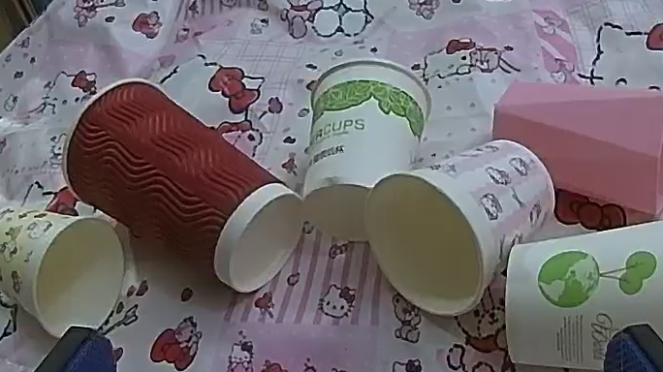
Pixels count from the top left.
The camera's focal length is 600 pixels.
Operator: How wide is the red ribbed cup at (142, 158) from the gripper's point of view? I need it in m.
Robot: 0.067 metres, roughly.
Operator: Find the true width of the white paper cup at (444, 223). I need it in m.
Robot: 0.056 metres wide.
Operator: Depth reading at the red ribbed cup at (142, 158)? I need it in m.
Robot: 0.299 metres.
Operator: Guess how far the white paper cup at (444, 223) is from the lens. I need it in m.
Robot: Around 0.245 metres.
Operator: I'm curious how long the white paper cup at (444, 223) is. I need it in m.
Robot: 0.089 metres end to end.
